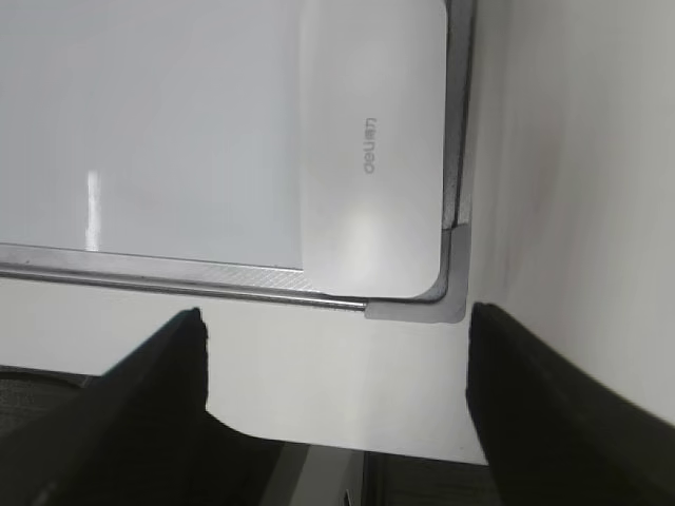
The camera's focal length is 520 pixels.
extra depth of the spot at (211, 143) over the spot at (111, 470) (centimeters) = 19
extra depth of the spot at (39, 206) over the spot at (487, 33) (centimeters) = 4
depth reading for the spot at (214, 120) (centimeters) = 26
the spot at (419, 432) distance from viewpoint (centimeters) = 27
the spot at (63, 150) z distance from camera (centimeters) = 28
